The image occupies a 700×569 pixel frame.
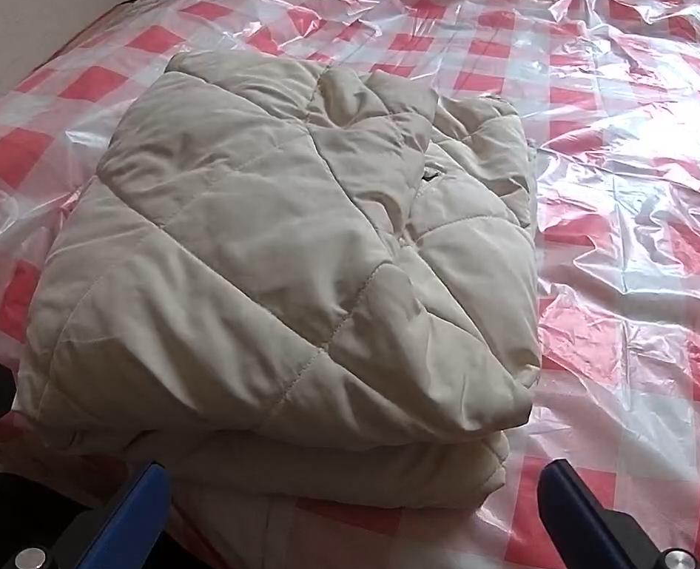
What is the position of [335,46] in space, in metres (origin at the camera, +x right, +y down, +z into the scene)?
(-0.020, -0.334, 0.581)

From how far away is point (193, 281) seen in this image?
0.591 feet

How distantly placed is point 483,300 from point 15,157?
1.265 ft

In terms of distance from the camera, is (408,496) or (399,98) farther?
(399,98)

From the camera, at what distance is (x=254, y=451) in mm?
204

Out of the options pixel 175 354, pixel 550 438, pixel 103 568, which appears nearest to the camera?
pixel 103 568

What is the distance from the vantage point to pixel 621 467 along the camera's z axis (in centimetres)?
20.6

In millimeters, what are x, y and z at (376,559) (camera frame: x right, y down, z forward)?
(13, 135, 198)

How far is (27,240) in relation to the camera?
29.9 cm

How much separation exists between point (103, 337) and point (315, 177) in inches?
4.71

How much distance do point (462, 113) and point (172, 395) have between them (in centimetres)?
30.1

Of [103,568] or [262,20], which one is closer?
[103,568]

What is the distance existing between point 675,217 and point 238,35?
517 millimetres

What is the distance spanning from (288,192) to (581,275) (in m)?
0.209

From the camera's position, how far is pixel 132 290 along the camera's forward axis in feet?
0.583

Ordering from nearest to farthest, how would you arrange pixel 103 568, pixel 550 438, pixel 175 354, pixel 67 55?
pixel 103 568
pixel 175 354
pixel 550 438
pixel 67 55

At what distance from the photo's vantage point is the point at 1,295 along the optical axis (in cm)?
27.9

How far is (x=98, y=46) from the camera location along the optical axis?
0.430 metres

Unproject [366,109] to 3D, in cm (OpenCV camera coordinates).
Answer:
(1.0, -10.7, 26.5)

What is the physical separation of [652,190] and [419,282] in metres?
0.296

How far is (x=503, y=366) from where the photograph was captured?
0.191 meters

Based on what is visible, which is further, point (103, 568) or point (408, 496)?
point (408, 496)

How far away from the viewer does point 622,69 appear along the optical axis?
509mm
